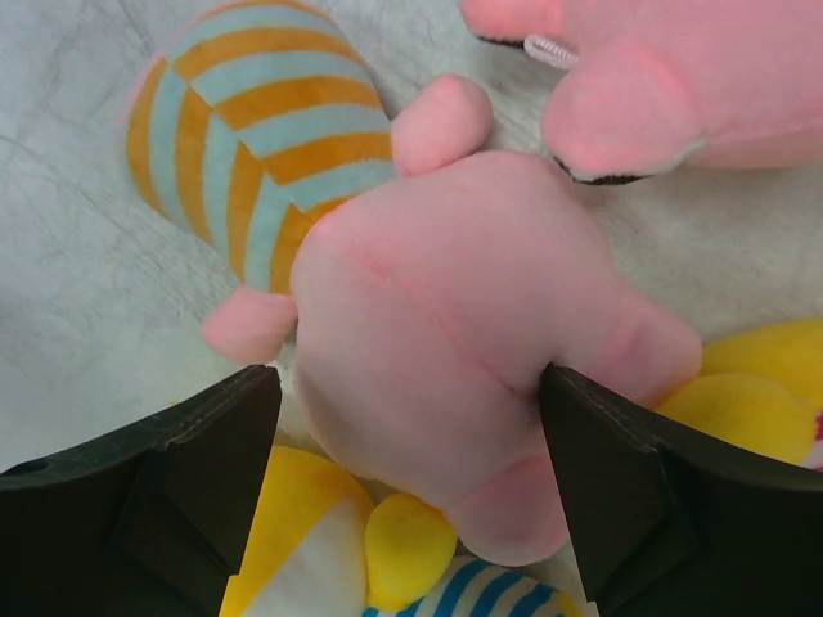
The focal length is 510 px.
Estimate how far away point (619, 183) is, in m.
0.132
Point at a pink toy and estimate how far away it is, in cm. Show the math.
Pixel: (461, 275)
Edge pixels: (167, 51), (534, 391)
Span in pixels = sqrt((534 - 167)**2 + (391 - 51)**2) = 500 px
True span ~ 13.6 cm
Depth = focal length * true span / span in pixels = 510 * 13.6 / 500 = 13.9 cm
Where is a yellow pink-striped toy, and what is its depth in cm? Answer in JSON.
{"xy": [259, 122], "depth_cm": 13.7}
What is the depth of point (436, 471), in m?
0.138
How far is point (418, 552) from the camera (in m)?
0.154
